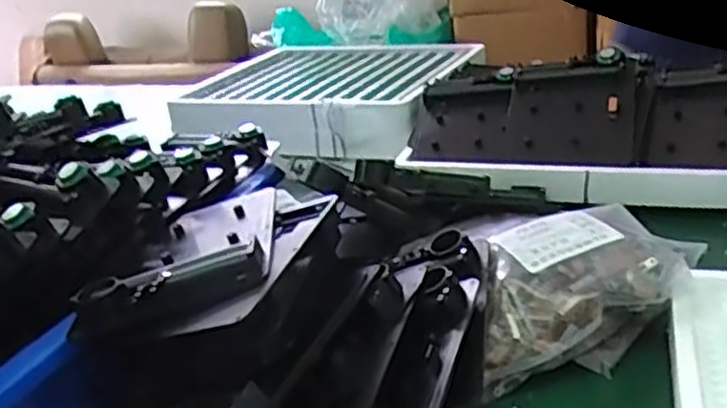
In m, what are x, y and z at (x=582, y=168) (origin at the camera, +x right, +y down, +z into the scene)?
(0.187, -0.031, 0.644)

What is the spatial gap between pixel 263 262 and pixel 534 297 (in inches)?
6.62

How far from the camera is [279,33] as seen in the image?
2.233 meters

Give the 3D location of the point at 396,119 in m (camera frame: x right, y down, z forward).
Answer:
(0.035, -0.089, 0.796)

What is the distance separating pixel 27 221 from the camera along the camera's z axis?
1.395 feet

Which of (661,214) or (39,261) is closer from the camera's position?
(39,261)

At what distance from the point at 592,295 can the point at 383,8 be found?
2012 millimetres

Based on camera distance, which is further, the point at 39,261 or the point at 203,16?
the point at 203,16

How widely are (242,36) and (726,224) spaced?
95.59 inches

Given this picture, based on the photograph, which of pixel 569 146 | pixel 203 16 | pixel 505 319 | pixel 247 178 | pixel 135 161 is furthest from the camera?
pixel 203 16

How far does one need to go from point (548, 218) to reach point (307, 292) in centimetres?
18.4

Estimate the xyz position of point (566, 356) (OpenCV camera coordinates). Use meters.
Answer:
(0.118, 0.089, 0.440)

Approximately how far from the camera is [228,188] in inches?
23.35

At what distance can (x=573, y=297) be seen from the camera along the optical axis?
44.0 centimetres

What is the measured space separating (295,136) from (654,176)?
0.399 meters

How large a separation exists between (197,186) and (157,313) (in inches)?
7.18

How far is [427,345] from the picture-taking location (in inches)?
15.95

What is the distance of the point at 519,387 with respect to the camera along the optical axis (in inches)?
17.55

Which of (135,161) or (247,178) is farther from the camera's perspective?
(247,178)

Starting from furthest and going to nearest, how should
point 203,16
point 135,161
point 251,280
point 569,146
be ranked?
point 203,16 → point 569,146 → point 135,161 → point 251,280

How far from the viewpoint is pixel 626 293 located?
447 mm

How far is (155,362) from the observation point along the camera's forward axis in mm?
395

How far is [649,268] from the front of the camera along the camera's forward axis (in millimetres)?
458
